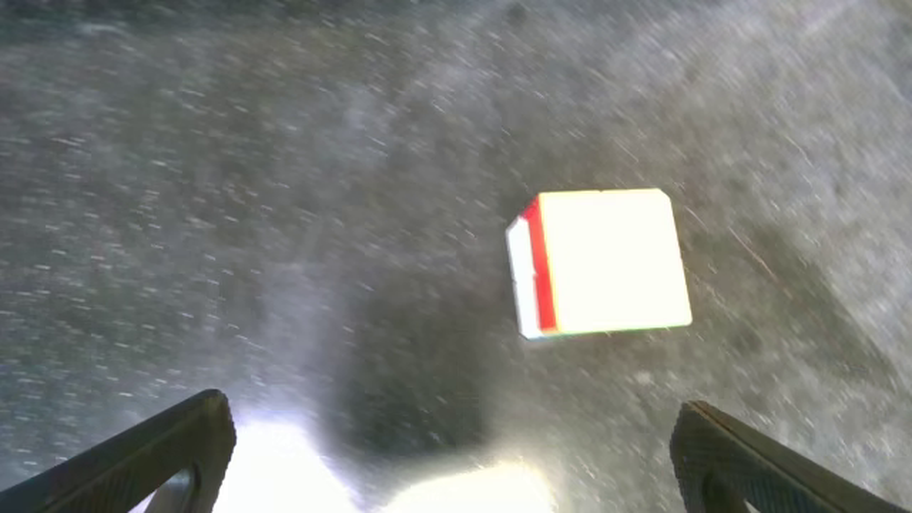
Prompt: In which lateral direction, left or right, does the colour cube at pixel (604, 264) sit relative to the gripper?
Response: right

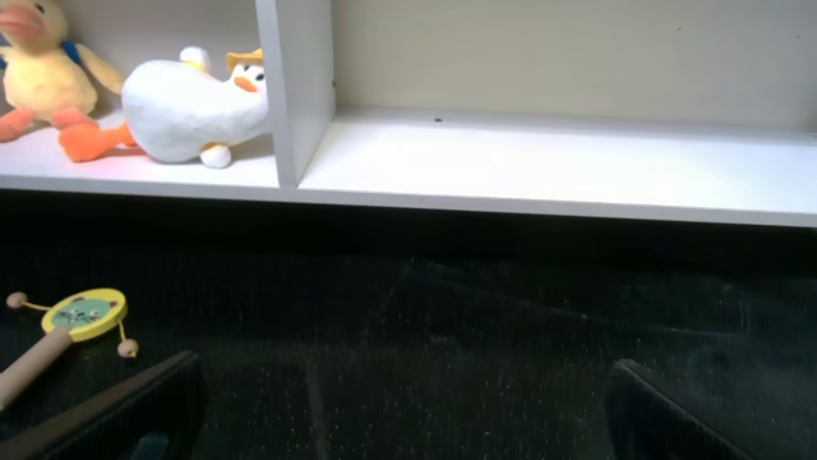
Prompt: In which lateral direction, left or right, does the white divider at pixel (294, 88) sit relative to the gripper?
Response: left

